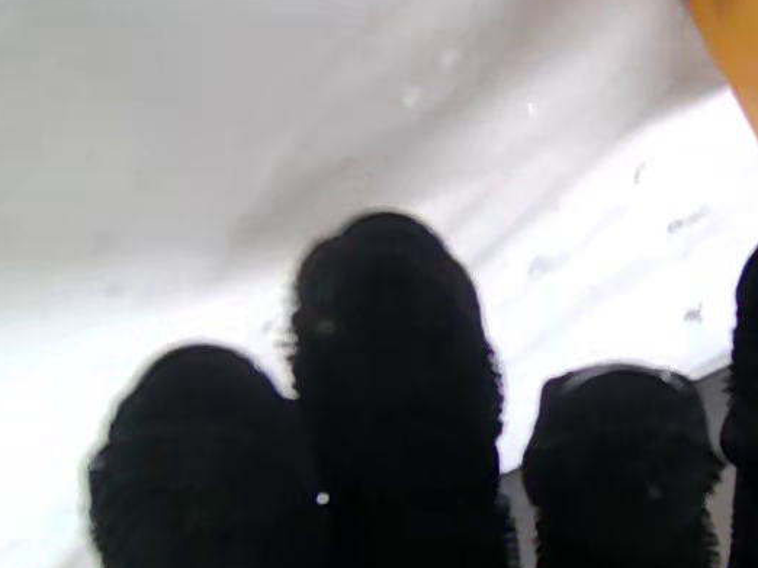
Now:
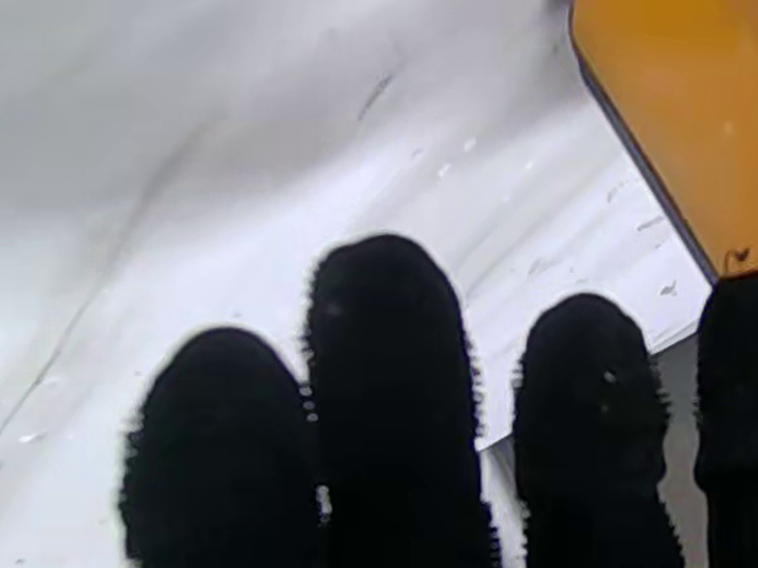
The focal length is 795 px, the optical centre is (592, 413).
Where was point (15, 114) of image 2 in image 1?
out of view
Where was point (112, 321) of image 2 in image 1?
out of view
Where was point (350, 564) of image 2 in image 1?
on the gripper
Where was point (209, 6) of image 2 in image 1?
out of view
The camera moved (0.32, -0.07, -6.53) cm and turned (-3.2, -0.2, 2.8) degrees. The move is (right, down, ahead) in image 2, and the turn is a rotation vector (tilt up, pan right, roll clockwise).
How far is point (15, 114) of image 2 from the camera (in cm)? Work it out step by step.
Same point in image 1: out of view, so can't triangulate
Estimated depth: about 13.0 cm
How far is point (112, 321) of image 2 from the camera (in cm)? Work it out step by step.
Same point in image 1: out of view, so can't triangulate
Estimated depth: about 19.4 cm
